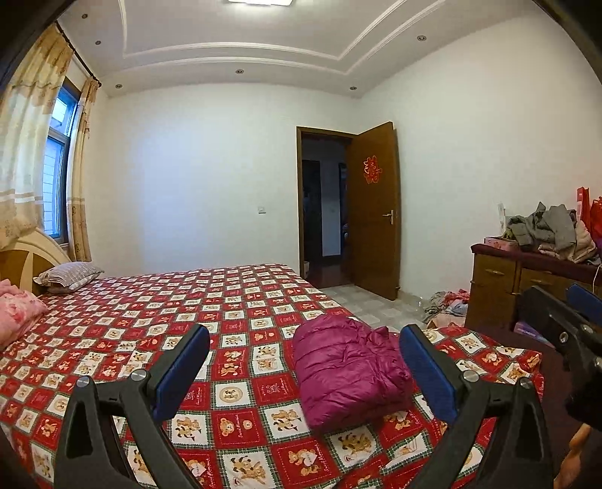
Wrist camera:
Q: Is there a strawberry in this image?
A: No
Q: Distance between pixel (x=278, y=272) and pixel (x=264, y=170) please
(Unit: m) Number only.
A: 1.50
Q: Please report the distance between the lens and the jacket at (x=348, y=372). (Unit: m) Number only.
A: 0.42
Q: Is a bed in the frame?
A: Yes
Q: Along the viewing direction, how far away is pixel (x=327, y=72)? (Unit: m) Number only.
A: 2.11
